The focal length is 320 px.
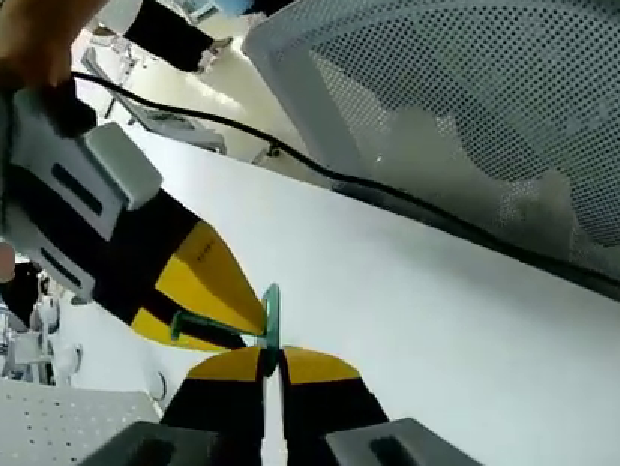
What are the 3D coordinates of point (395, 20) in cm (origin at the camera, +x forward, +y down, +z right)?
(15.2, -12.2, 5.5)

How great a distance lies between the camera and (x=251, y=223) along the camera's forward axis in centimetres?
39.6

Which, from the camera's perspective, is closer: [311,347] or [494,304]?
[494,304]

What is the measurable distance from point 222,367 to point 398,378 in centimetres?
20.5

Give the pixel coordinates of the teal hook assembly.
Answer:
(270, 314)

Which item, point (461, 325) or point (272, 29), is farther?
point (461, 325)

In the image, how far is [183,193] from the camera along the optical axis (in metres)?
0.520

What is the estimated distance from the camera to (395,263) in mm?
273

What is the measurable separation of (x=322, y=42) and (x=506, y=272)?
0.712 ft

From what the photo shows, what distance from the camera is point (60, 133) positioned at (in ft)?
0.253

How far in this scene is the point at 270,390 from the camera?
0.317 m

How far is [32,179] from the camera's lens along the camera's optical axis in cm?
9.2

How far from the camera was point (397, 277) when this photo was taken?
0.269 metres

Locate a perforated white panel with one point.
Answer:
(30, 447)

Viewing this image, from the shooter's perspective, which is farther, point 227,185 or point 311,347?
point 227,185

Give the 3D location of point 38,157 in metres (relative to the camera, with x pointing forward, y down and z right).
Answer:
(0.079, -0.025, -0.095)

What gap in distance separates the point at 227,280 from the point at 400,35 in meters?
0.167

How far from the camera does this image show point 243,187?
422mm

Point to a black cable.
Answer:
(406, 199)

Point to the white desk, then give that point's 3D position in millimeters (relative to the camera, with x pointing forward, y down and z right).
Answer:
[496, 326], at (207, 75, 145)

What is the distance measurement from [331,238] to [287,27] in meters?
0.201
